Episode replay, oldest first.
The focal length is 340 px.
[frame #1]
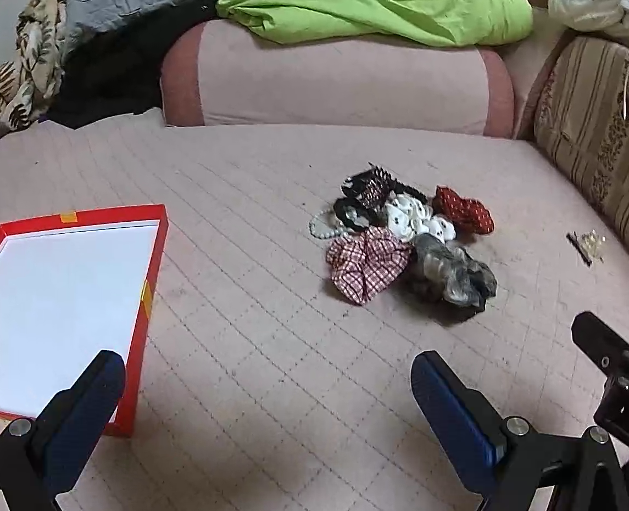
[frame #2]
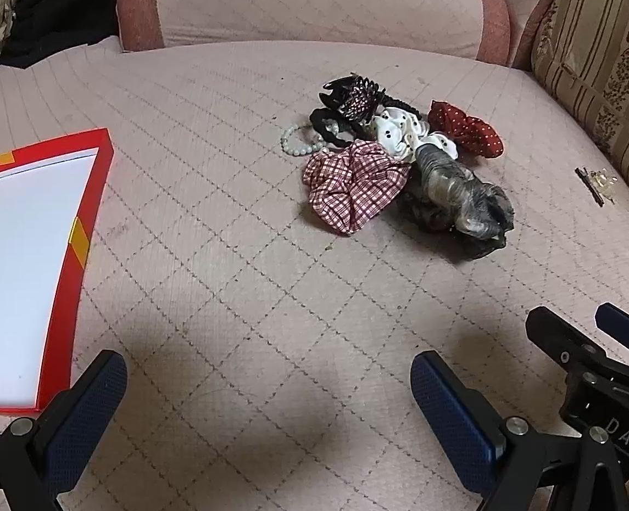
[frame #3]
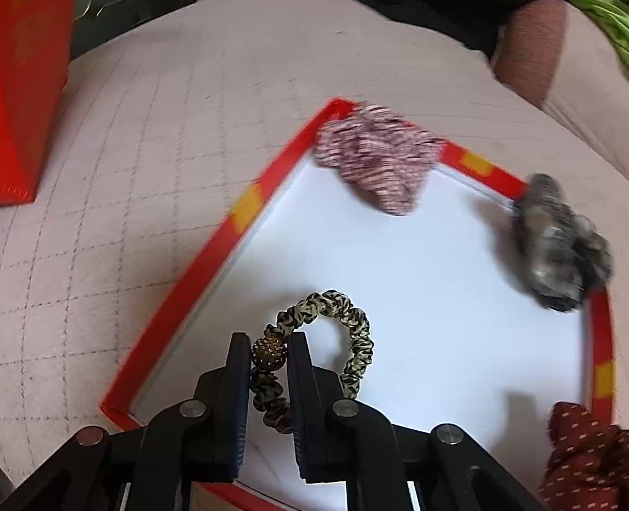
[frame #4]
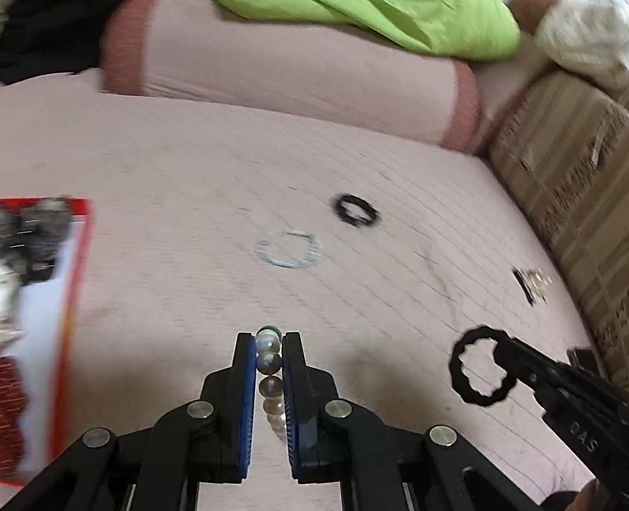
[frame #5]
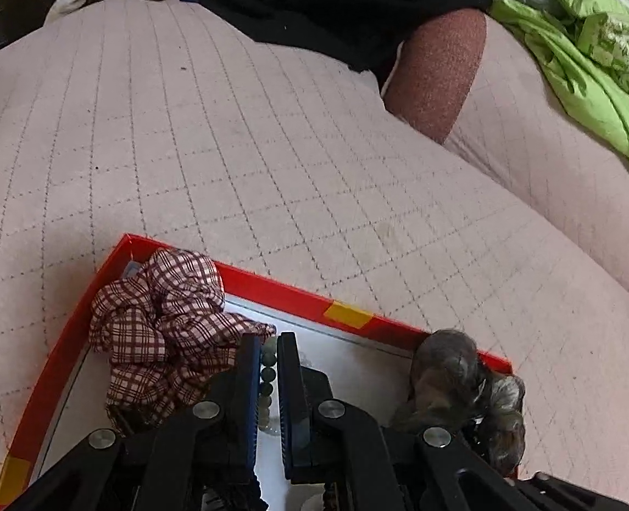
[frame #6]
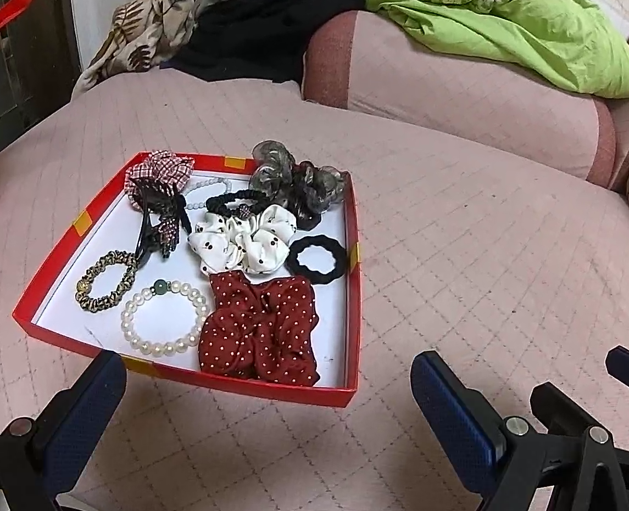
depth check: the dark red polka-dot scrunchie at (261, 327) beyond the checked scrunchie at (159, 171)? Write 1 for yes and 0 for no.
0

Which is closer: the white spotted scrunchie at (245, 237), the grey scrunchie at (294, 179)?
white spotted scrunchie

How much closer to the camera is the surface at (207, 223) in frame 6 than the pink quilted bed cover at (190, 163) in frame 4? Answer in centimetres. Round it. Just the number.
12

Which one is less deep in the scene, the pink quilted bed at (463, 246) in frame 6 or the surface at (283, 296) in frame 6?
surface at (283, 296) in frame 6

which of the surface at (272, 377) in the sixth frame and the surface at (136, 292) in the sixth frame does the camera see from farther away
surface at (136, 292) in the sixth frame

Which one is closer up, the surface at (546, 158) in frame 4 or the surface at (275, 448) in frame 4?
surface at (275, 448) in frame 4

